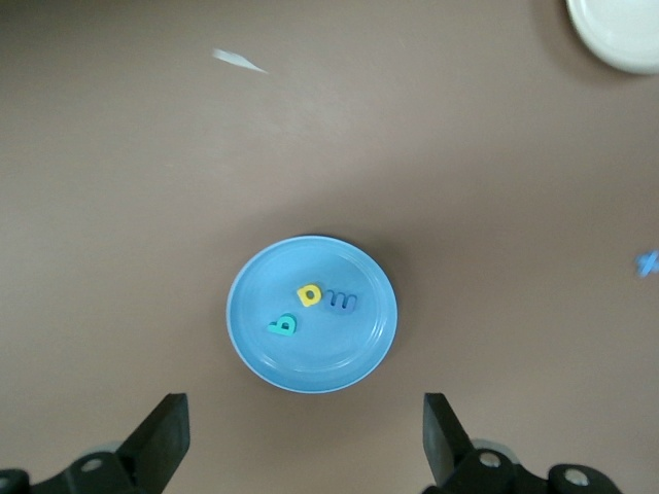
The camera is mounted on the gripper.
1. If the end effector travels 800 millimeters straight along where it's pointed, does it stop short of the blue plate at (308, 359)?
No
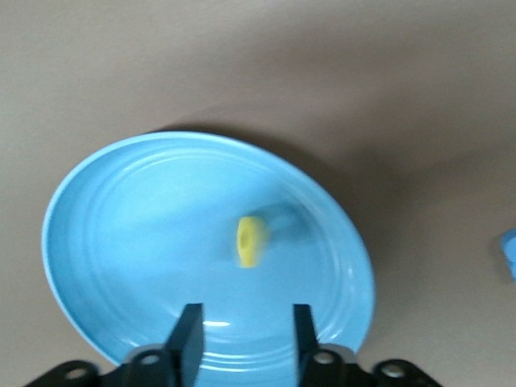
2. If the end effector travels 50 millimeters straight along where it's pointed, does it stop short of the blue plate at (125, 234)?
Yes
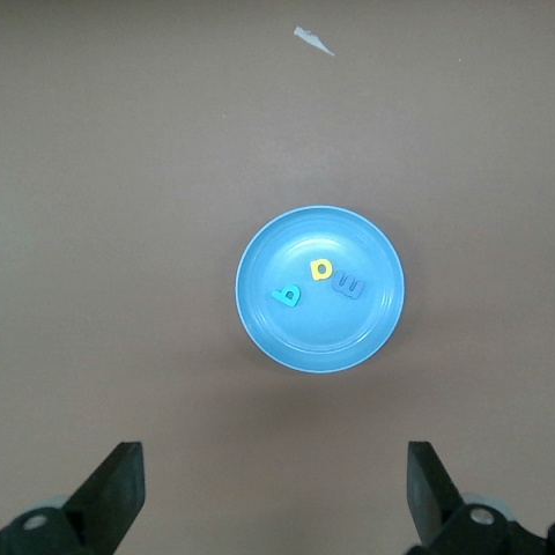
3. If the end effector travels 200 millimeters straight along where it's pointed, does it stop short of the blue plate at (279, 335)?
Yes
